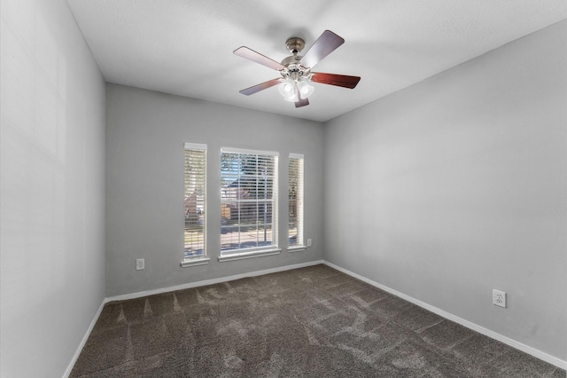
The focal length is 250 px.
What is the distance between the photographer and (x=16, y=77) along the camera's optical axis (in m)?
1.13

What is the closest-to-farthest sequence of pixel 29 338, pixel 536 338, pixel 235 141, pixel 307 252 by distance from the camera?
pixel 29 338 < pixel 536 338 < pixel 235 141 < pixel 307 252

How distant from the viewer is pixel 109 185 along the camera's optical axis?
2918 mm

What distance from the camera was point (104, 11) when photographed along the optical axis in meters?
1.81

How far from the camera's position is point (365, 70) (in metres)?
2.66

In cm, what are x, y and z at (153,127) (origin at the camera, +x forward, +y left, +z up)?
(316, 166, 79)

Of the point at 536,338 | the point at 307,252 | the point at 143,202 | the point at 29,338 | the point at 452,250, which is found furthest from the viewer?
the point at 307,252

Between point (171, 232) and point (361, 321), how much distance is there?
8.25 ft

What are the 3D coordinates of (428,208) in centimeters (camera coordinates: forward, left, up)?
(282, -166, -22)

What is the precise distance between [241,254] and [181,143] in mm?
1804

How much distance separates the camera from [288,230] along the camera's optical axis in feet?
13.7

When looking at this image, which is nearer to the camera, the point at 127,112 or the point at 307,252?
the point at 127,112

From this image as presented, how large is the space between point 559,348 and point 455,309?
2.39 ft

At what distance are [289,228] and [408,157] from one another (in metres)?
2.13

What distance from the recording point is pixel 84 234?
2.12m

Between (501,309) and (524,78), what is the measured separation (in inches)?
79.1

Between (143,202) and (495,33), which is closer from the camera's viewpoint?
(495,33)

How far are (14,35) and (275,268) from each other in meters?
3.69

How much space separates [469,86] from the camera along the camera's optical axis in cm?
245

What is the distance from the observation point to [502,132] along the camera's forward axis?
2.21 m

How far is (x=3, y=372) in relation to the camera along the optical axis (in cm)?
100

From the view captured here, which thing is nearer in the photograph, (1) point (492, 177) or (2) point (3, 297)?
(2) point (3, 297)

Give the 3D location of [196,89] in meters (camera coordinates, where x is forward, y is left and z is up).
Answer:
(3.11, 1.10, 1.26)
